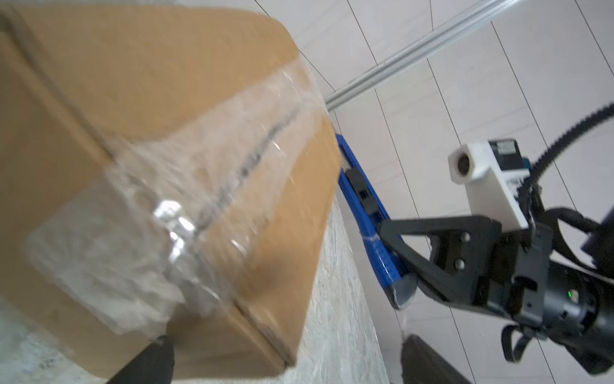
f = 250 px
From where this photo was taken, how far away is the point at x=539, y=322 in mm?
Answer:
Relative to the camera, the point at x=539, y=322 sits at a depth of 176 mm.
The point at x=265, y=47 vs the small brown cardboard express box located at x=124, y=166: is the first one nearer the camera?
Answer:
no
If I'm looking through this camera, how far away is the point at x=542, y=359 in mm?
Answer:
From the viewpoint of this photo, the point at x=542, y=359 is 534 mm away.
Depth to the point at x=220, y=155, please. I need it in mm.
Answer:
The point at x=220, y=155 has a depth from the camera of 89 mm.
